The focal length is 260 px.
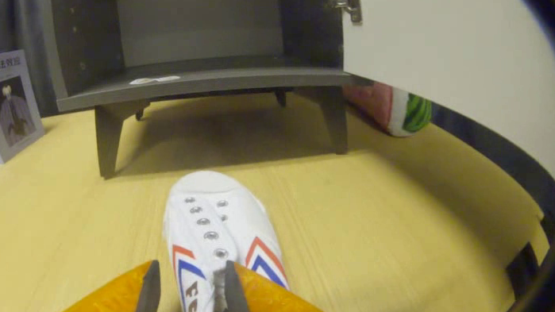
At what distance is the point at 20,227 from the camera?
0.573ft

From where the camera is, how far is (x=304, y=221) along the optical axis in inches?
9.64

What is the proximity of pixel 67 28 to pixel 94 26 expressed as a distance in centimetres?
9.1

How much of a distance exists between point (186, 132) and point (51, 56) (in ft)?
0.862

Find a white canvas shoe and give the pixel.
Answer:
(212,217)

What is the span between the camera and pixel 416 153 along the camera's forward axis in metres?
0.386

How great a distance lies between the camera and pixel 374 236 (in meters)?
0.229

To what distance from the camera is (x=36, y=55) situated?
0.490 m

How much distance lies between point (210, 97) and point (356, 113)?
339 mm

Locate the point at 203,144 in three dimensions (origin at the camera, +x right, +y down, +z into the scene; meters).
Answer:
(-0.110, -0.021, 0.378)

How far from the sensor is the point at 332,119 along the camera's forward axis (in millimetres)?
356

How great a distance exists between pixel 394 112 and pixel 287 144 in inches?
8.14

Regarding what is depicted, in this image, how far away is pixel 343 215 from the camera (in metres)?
0.254

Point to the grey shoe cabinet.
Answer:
(196,78)

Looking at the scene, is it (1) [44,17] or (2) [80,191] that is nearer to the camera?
(1) [44,17]

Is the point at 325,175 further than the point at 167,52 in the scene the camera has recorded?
No

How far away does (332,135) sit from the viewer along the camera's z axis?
364 mm

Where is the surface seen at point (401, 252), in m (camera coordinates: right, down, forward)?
(0.124, 0.098, 0.211)

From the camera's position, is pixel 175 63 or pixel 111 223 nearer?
pixel 111 223
